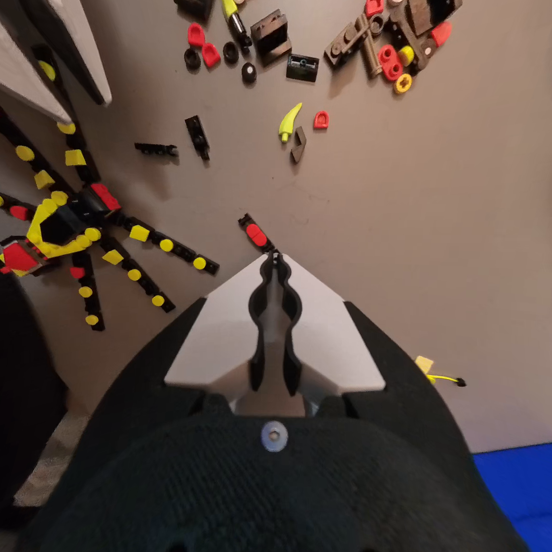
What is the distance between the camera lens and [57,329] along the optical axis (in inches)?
7.53

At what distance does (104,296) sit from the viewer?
0.584 ft

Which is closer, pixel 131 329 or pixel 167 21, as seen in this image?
pixel 167 21

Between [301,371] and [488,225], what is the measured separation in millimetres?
165

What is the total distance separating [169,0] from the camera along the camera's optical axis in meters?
0.113

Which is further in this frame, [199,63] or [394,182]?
[394,182]

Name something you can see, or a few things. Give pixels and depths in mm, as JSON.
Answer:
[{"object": "grey table", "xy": [388, 239], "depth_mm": 156}]

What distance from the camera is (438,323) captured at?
180 millimetres

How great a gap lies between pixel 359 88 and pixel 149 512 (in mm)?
178

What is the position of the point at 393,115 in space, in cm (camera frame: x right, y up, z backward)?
(6.5, 9.0, -12.9)

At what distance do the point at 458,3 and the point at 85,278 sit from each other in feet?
0.851

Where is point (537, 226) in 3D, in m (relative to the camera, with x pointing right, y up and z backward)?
(0.169, 0.032, -0.150)

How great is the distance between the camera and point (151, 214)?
0.154 metres

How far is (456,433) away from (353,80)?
158mm

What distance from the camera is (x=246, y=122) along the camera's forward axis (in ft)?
0.434

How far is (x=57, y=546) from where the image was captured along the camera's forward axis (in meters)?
0.037

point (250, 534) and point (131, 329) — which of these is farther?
point (131, 329)

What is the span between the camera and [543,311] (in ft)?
0.569
